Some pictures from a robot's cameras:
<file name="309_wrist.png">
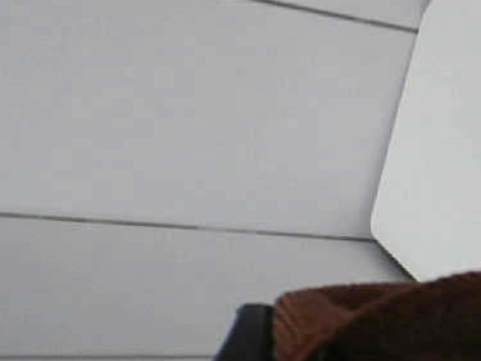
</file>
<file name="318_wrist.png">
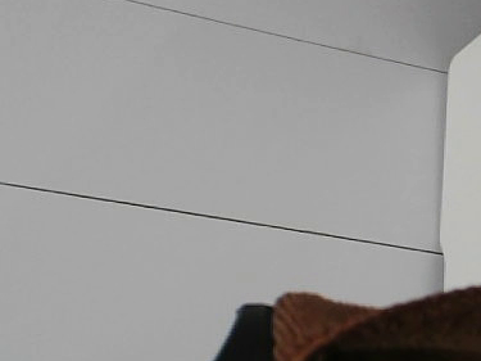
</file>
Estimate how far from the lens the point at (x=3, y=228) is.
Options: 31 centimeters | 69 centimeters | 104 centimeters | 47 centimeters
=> 104 centimeters
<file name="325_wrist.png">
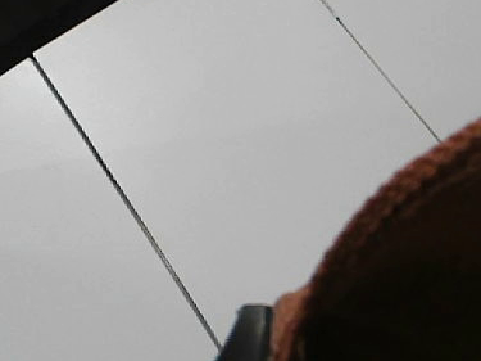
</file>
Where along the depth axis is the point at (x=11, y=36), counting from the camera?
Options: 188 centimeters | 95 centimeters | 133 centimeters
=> 188 centimeters
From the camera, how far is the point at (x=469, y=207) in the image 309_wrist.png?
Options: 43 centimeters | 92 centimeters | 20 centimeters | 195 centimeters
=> 92 centimeters
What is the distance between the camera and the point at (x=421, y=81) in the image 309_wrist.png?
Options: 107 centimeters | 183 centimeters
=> 107 centimeters
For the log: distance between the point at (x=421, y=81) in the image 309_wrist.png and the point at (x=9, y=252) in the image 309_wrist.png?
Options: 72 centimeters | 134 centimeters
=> 72 centimeters
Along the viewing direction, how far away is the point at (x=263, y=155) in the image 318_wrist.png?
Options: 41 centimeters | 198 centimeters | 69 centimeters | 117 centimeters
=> 117 centimeters
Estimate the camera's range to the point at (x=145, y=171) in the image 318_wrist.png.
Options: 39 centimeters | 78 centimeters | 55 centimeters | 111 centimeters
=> 111 centimeters
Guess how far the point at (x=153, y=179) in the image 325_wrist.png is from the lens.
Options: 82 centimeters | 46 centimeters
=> 82 centimeters
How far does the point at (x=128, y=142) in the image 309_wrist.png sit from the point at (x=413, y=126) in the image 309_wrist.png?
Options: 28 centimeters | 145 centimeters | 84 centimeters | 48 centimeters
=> 48 centimeters
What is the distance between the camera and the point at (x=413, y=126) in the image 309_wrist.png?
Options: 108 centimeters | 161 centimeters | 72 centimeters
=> 108 centimeters
